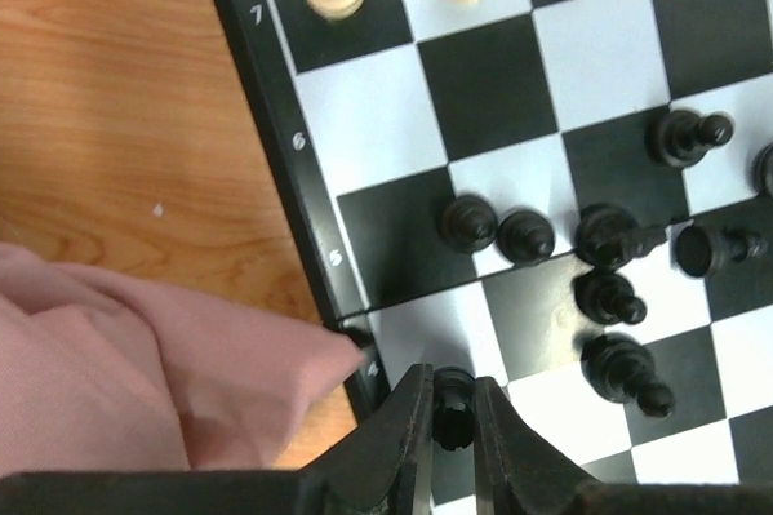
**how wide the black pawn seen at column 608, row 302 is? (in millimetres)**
14 millimetres

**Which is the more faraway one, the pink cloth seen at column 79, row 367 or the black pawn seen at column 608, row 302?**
The black pawn

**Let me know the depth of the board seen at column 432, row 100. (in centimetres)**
14.6 centimetres

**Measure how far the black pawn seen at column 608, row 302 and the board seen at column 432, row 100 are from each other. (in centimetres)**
7.1 centimetres

